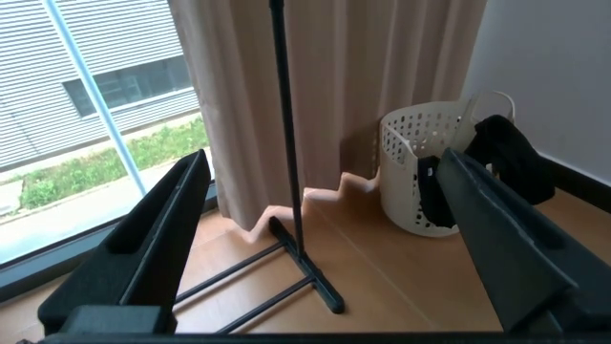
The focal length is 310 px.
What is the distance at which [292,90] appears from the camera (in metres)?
0.91

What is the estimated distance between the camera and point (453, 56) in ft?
3.85

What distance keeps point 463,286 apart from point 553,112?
73.5 cm

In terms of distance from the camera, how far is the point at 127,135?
3.285 ft

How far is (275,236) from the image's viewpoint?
1.06m

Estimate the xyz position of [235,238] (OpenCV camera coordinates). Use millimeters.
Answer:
(-219, 224, 1057)

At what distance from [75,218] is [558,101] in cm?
170.0

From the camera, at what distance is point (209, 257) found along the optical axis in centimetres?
100.1

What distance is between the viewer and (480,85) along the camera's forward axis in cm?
129.1

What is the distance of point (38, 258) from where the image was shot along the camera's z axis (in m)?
0.98

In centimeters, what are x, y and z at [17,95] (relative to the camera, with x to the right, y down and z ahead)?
(-71.6, -19.5, 79.4)

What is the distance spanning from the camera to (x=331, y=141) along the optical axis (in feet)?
3.46

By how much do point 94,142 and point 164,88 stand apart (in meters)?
0.27

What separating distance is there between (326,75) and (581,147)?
37.22 inches

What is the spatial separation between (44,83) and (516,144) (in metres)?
1.26

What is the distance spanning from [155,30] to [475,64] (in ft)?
3.93

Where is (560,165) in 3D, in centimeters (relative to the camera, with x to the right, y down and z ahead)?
(96.8, -2.3, 114.5)

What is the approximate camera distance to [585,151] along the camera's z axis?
107.4cm
